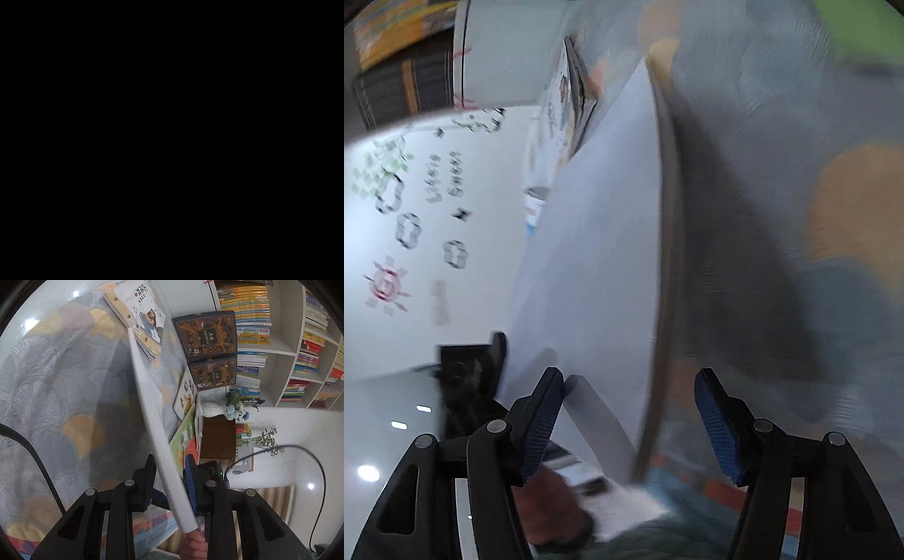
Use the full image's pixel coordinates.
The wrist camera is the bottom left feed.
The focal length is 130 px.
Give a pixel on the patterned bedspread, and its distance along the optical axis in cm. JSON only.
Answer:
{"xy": [60, 383], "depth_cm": 8.8}

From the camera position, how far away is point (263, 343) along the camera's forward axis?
0.419m

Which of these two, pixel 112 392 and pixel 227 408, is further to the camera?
pixel 227 408

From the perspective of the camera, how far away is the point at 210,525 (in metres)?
0.046

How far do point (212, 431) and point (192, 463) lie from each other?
0.823 m

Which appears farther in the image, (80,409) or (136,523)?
(136,523)

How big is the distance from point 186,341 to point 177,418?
1.056 feet

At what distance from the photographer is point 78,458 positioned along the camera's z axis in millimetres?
109

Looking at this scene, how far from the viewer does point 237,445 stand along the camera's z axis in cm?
111.3

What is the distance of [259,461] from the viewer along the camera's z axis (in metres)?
1.537

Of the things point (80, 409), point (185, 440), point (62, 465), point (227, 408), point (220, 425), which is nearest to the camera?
point (62, 465)

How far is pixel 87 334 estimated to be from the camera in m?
0.104

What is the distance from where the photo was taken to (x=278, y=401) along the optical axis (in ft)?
2.205

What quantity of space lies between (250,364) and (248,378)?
0.341 feet

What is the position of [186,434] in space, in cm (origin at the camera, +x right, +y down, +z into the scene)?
(5.1, 3.4, 41.3)

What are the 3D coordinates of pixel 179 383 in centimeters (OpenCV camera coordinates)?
(3.0, -12.7, 41.0)

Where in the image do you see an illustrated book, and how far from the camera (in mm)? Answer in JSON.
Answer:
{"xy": [139, 316], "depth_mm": 189}

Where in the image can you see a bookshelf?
(279, 344)

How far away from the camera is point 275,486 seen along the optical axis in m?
1.392

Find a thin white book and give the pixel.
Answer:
[150, 417]

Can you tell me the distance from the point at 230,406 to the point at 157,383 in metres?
0.594
